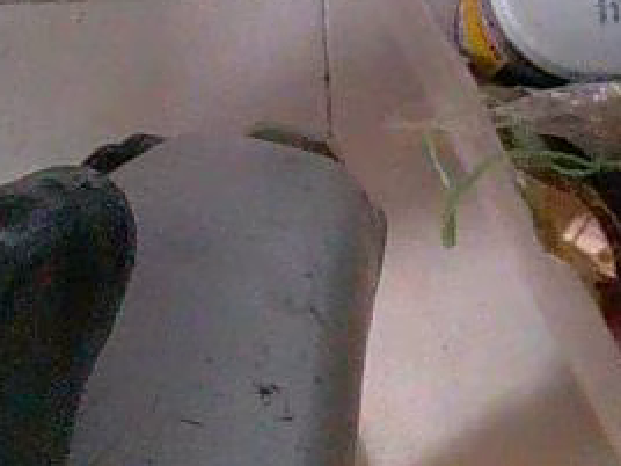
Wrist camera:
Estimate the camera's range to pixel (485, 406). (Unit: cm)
59.7
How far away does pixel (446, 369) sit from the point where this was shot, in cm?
59.3
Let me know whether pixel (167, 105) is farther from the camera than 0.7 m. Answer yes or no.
No.
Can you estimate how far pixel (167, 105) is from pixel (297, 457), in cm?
45.8
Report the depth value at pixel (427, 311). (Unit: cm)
58.5
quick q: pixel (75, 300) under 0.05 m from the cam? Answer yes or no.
No.
